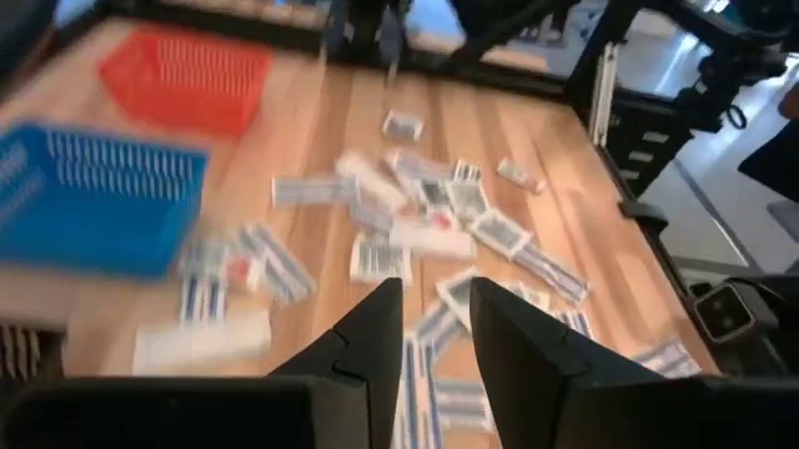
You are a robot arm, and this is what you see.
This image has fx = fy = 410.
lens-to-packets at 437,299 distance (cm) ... 35.7
